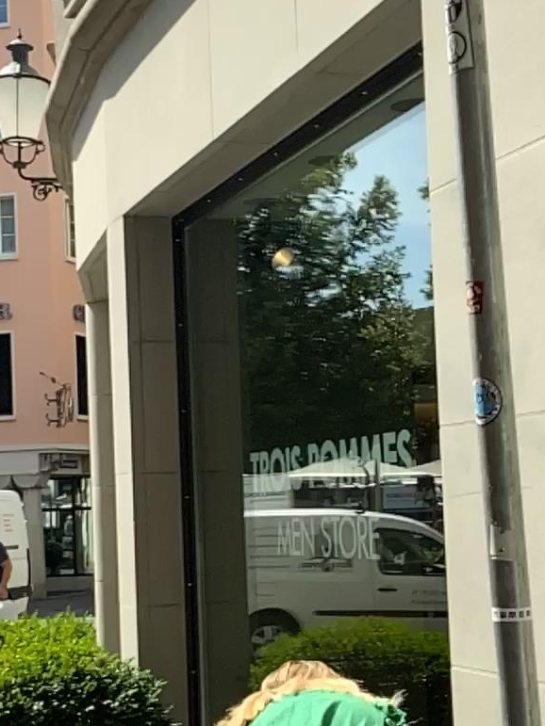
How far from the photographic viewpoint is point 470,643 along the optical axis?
2629 mm

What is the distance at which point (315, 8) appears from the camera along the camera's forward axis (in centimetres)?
352

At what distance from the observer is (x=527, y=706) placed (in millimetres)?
2569

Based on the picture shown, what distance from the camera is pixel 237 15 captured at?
3.99 meters

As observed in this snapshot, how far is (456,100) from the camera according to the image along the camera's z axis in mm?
2369
